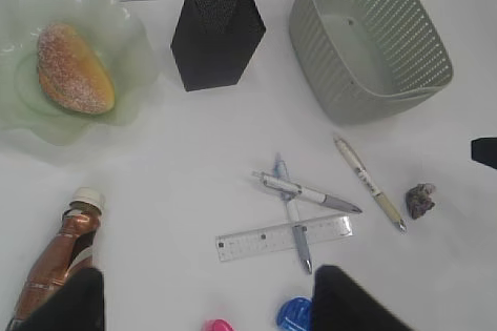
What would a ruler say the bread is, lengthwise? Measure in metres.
The longest visible dimension of the bread is 0.106 metres.
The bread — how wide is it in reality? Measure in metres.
In reality, the bread is 0.068 metres wide.
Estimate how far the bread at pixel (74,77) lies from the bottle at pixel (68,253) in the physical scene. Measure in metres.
The distance from the bottle at pixel (68,253) to the bread at pixel (74,77) is 0.188 metres.
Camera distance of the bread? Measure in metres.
As far as I can tell, the bread is 0.545 metres from the camera.
